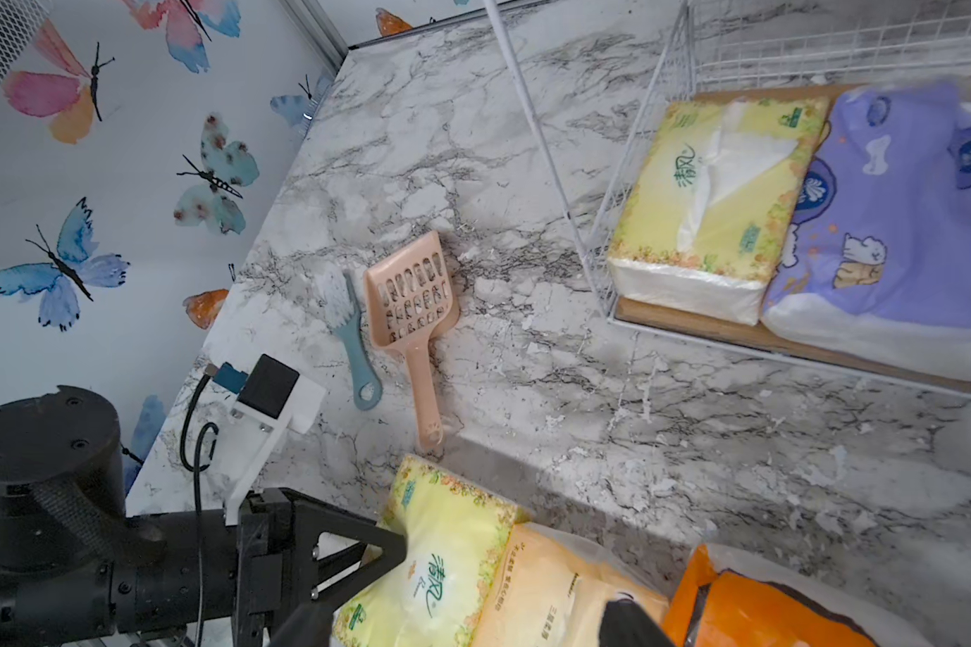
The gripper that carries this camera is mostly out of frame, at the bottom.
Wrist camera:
From the tips of the fingers, how far forward along the approach axis is the lavender cartoon-print pack at pixel (917, 227)?
A) 77.2 centimetres
B) 8.4 centimetres
C) 17.6 centimetres
D) 36.8 centimetres
C
how far the yellow-green pack at pixel (716, 202) from gripper fingers
A) 28.0 centimetres
B) 75.5 centimetres
C) 46.0 centimetres
A
Estimate the sideways and vertical offset of the lavender cartoon-print pack at pixel (917, 227) from the gripper's line of sight.
A) 22.6 centimetres right, 4.2 centimetres down
B) 22.6 centimetres left, 4.2 centimetres up
C) 22.6 centimetres left, 4.2 centimetres down
D) 22.6 centimetres right, 4.2 centimetres up
D
